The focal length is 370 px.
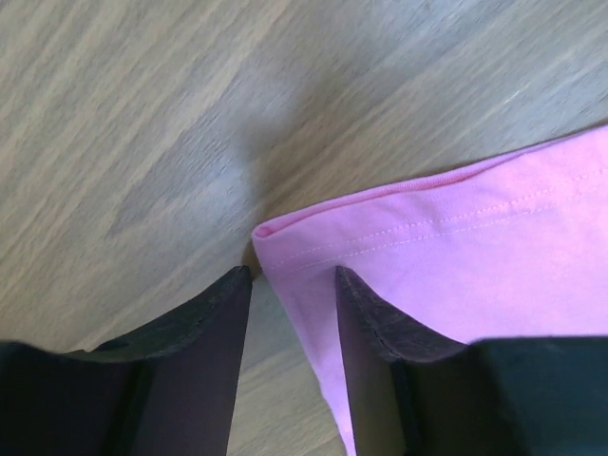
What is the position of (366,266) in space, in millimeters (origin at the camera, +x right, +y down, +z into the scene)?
(23, 13, 146)

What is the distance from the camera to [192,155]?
13.7cm

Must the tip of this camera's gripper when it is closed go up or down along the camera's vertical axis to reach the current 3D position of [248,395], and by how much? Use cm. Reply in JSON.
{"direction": "down", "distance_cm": 6.1}

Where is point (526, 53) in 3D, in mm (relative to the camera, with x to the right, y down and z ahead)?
(71, -58, 119)

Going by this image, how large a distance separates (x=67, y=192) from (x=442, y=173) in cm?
14.3

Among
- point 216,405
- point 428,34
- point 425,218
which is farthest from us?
point 425,218

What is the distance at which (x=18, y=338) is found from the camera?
6.75 inches

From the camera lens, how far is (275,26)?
0.120 m

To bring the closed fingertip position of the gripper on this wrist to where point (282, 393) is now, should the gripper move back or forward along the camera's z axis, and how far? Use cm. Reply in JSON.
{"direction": "forward", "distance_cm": 2.5}

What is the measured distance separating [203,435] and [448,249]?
10.6 cm

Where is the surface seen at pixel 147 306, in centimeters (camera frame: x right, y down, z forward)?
(-6.9, 3.2, 16.1)

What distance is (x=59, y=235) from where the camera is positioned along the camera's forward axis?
0.496 ft

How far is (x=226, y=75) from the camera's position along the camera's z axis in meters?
0.126

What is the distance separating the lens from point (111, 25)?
123 mm

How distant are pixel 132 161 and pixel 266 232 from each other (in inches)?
2.23

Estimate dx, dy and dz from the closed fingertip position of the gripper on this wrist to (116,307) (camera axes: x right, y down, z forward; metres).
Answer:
(-0.078, 0.016, 0.013)

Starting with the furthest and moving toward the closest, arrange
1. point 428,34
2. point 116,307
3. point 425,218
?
point 116,307 → point 425,218 → point 428,34

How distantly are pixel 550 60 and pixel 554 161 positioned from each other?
34 millimetres

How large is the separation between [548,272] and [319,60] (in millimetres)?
118

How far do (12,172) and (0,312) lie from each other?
0.224 feet

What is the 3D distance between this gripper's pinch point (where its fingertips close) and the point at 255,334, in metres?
0.036

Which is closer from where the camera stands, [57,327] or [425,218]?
[425,218]

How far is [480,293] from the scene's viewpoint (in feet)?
0.489

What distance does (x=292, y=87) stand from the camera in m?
0.127

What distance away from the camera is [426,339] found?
0.075 meters

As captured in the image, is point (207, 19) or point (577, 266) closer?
point (207, 19)

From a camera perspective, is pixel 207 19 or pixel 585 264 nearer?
pixel 207 19
